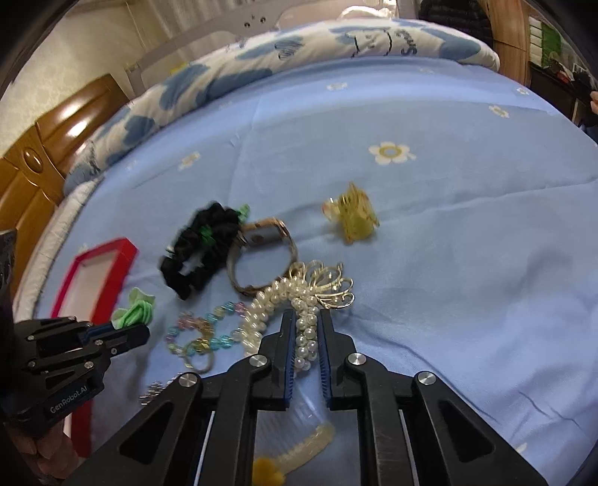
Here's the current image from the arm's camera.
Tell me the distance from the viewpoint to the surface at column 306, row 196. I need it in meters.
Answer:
0.211m
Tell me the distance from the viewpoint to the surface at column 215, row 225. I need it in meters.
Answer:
0.186m
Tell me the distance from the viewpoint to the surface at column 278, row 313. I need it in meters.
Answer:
0.148m
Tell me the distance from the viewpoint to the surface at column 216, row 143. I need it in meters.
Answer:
0.354m
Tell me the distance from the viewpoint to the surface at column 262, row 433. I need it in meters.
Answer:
0.103m
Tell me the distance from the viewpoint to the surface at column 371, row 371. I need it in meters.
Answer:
0.068m
